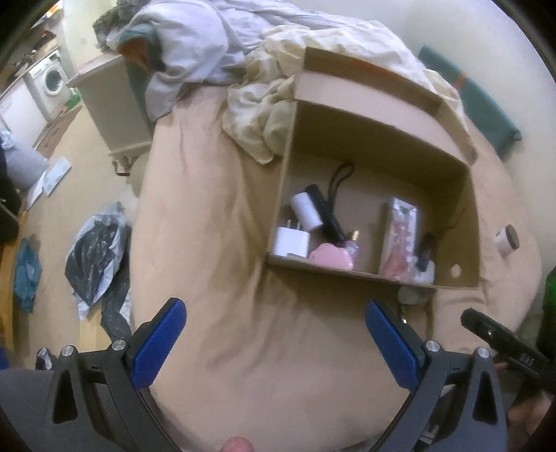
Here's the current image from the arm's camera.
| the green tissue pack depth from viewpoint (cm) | Green tissue pack not visible |
| white plug cube position in the image | (293, 242) |
